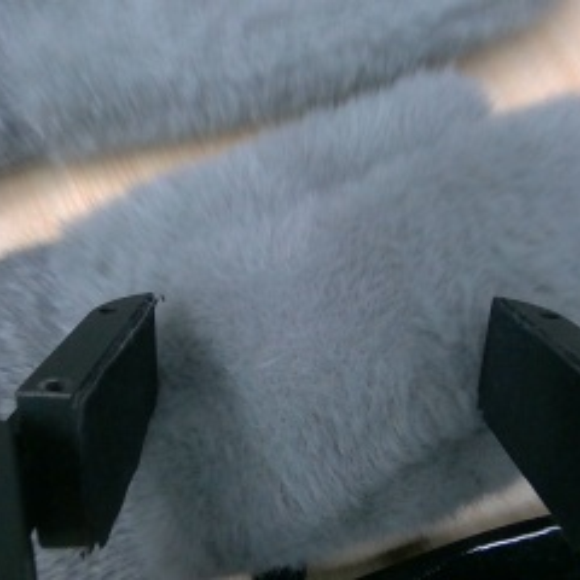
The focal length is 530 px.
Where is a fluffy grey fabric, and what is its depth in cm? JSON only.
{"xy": [329, 247], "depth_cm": 9.5}
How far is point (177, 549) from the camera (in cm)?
9.2
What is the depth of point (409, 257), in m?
0.107
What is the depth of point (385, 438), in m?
0.100
